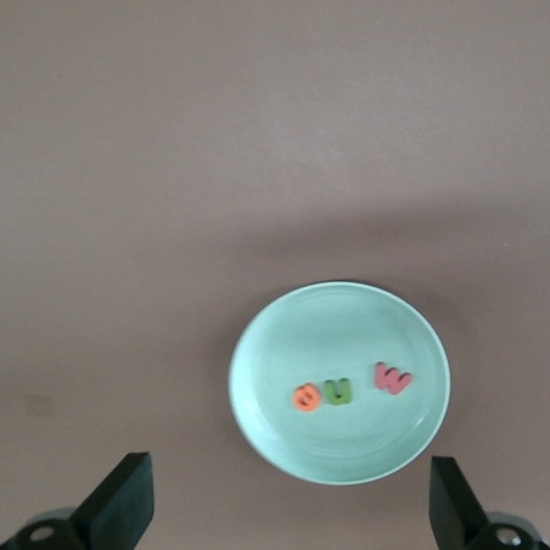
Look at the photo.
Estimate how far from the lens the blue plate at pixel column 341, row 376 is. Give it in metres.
0.449 metres
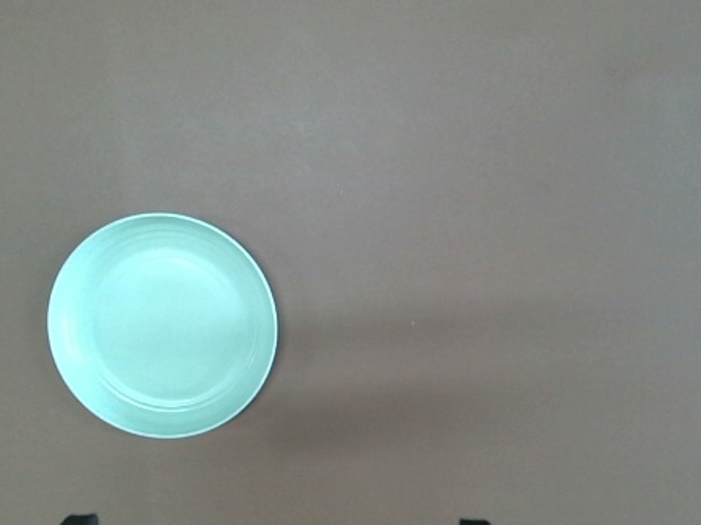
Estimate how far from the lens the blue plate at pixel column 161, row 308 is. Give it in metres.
0.546 metres
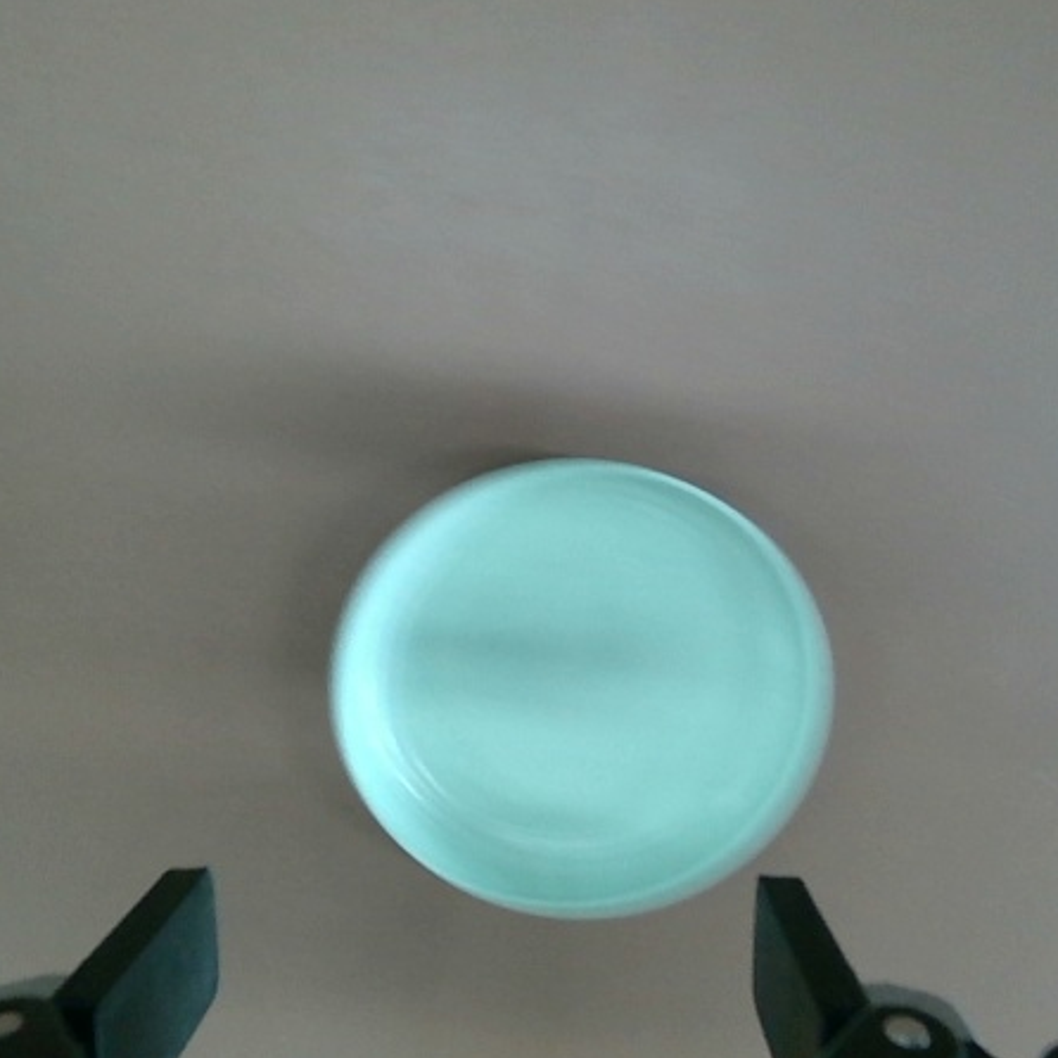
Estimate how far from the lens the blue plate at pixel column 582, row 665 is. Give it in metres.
0.391 metres
